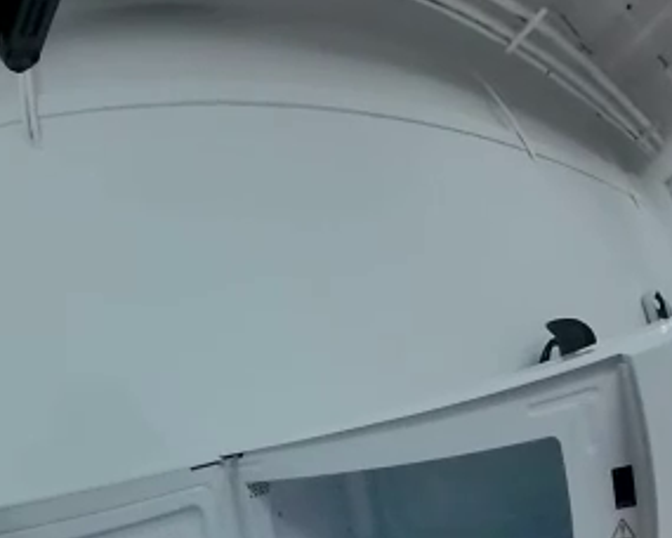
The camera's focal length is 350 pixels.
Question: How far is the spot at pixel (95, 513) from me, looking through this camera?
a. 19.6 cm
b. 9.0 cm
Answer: a

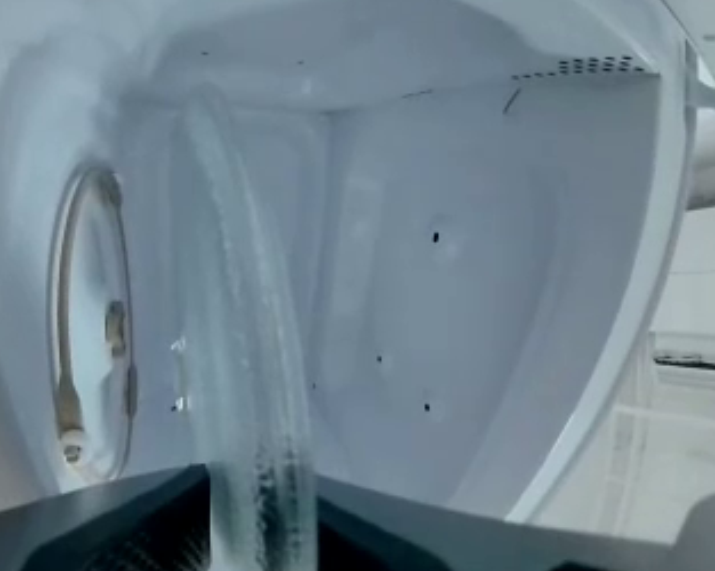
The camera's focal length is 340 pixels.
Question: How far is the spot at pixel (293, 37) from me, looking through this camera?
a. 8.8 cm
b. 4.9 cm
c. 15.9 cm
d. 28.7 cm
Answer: c

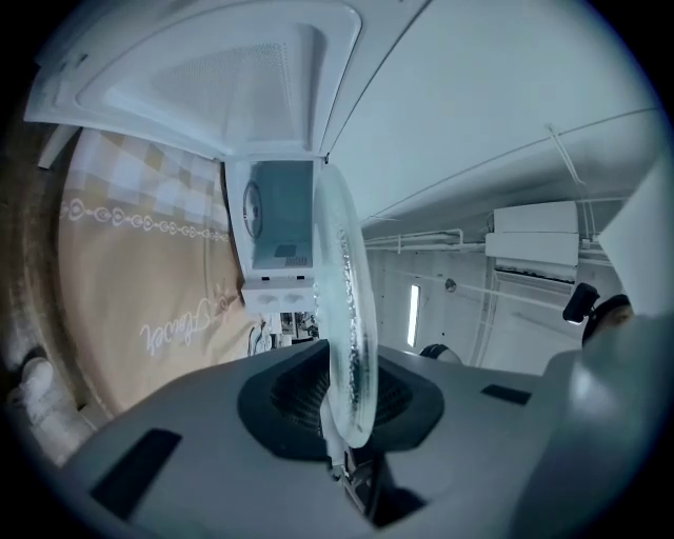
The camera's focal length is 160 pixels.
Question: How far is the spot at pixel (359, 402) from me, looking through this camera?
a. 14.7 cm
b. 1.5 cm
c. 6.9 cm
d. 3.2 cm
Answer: c

